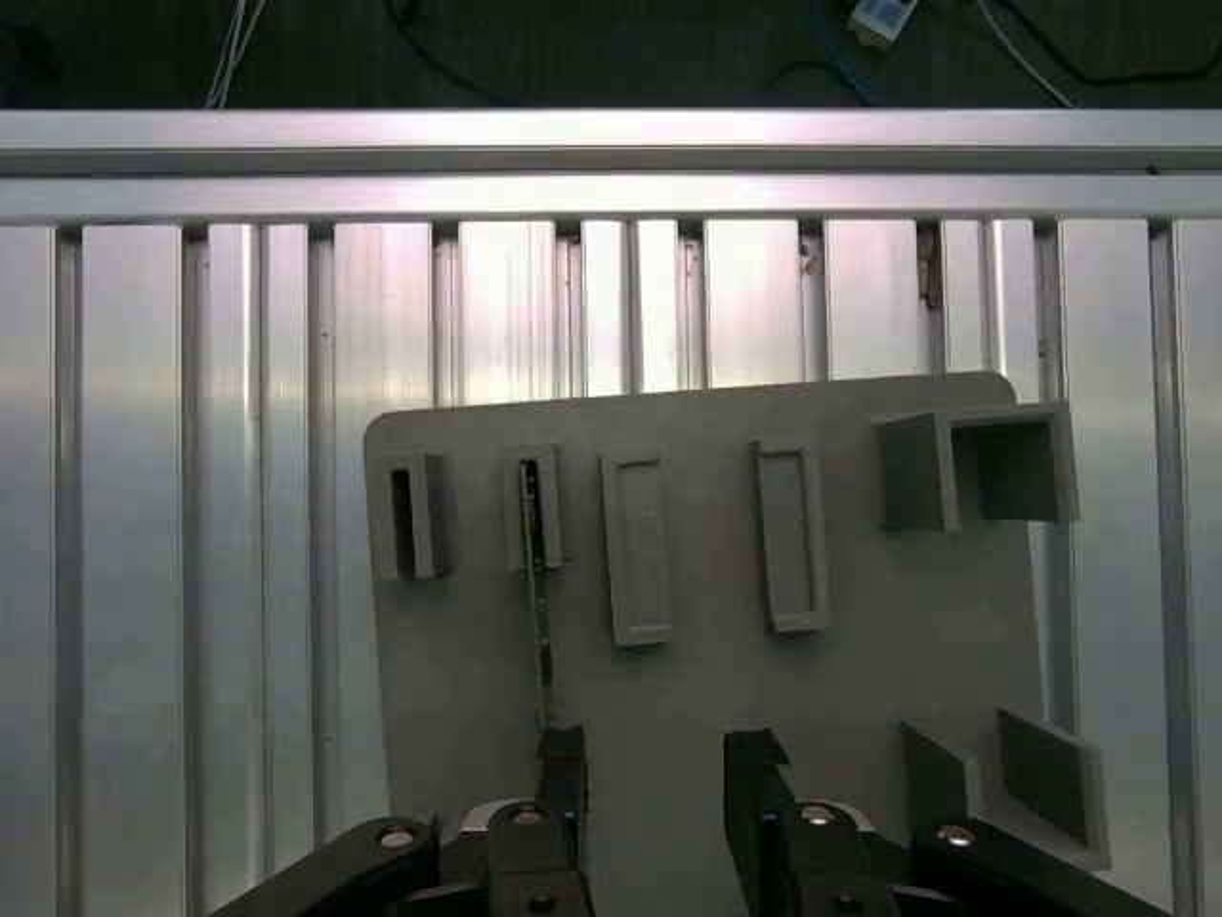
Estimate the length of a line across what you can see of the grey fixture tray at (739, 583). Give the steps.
True size ≈ 20.4 cm
Edges: (382, 677), (1033, 627)
Size in the image = √((1033 − 382)² + (677 − 627)²) = 653 px
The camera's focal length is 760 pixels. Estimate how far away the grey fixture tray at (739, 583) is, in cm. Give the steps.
Depth = focal length × true size ÷ size in the image = 760 × 20.4 ÷ 653 = 23.7 cm
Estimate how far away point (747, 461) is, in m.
0.23
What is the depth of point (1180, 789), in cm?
24.6
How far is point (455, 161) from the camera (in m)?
0.25
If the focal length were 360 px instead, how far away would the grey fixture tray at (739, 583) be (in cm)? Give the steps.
Depth = focal length × true size ÷ size in the image = 360 × 20.4 ÷ 653 = 11.2 cm
